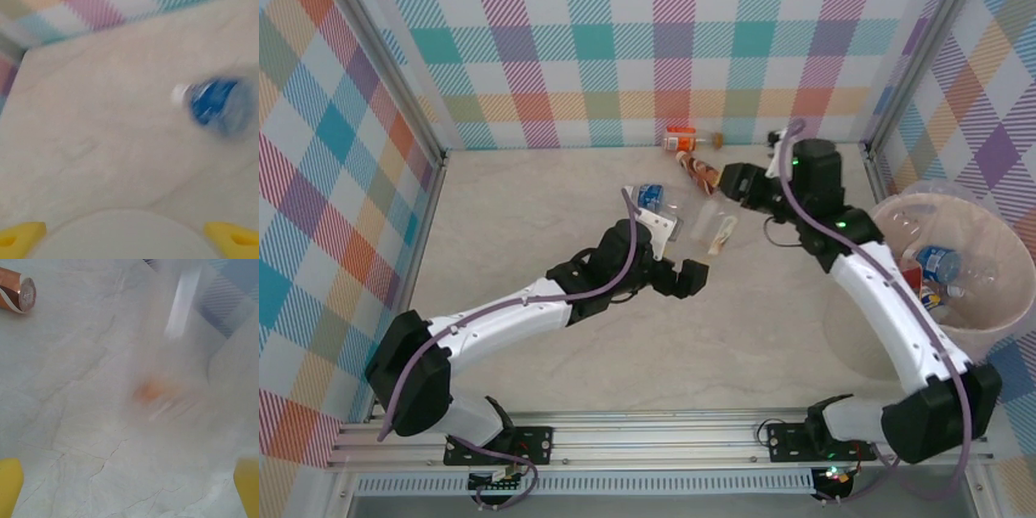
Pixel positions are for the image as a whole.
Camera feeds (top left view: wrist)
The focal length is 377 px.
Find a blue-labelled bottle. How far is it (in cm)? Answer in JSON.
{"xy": [218, 104], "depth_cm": 41.1}
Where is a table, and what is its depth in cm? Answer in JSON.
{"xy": [103, 147], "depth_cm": 57.9}
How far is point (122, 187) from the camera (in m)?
0.519
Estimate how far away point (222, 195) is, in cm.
42.5
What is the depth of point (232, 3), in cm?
54.8
